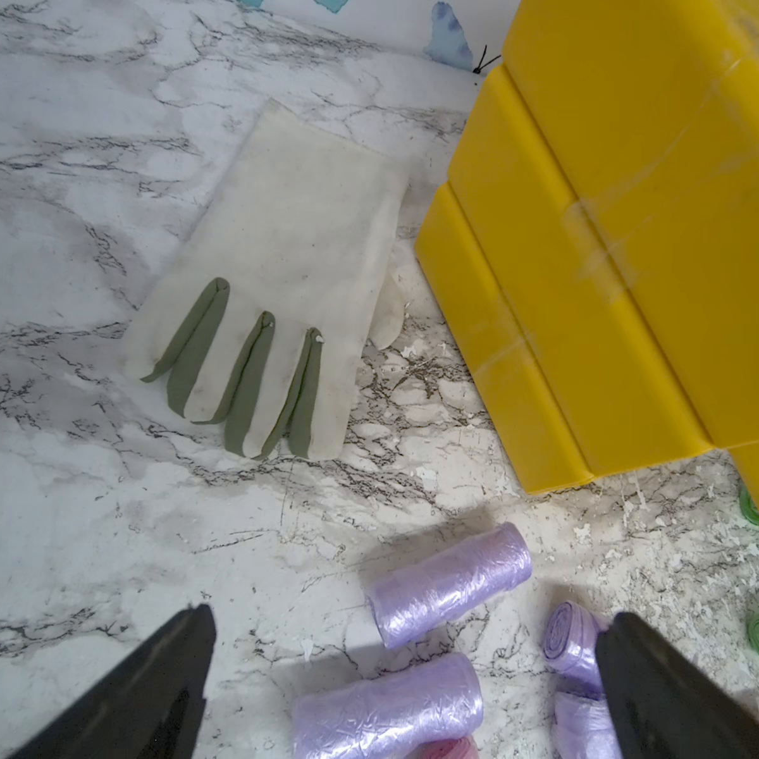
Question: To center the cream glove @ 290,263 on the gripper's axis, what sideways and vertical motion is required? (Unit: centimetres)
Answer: Left by 8.2 centimetres / up by 2.3 centimetres

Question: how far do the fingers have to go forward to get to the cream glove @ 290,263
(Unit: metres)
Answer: 0.253 metres

